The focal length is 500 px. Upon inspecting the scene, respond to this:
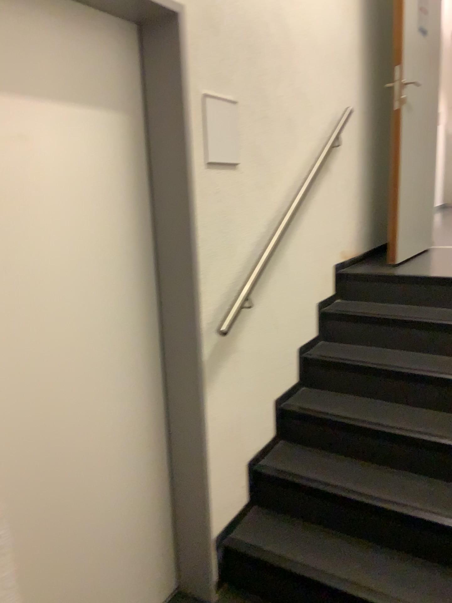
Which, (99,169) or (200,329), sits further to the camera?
(200,329)

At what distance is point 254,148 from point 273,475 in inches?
52.2

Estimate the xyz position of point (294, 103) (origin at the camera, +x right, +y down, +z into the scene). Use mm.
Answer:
(316, -872, 2279)

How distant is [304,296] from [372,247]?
1106 millimetres

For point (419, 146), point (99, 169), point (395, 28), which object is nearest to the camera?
point (99, 169)

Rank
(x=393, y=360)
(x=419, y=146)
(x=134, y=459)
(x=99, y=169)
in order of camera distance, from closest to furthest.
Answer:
(x=99, y=169)
(x=134, y=459)
(x=393, y=360)
(x=419, y=146)

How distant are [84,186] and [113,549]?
1.15m

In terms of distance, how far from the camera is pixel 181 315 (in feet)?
5.41

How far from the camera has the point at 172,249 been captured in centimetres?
160

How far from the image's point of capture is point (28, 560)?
131 centimetres

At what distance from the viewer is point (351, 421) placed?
2.11m

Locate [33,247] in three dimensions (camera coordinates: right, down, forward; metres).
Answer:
(-0.49, -0.12, 1.27)

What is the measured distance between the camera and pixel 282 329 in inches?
92.0

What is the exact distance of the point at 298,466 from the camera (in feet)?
6.86

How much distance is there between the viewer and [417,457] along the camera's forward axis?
6.56ft

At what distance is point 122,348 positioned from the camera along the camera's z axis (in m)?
1.59

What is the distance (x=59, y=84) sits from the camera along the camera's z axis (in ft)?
4.28

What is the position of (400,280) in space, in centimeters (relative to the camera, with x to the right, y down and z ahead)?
(98, -8, 279)

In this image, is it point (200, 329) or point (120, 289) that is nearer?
point (120, 289)

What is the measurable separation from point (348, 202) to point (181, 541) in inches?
83.7

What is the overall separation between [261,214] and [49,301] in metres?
1.02

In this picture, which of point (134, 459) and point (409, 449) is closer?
point (134, 459)

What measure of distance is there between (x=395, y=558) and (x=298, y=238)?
139cm
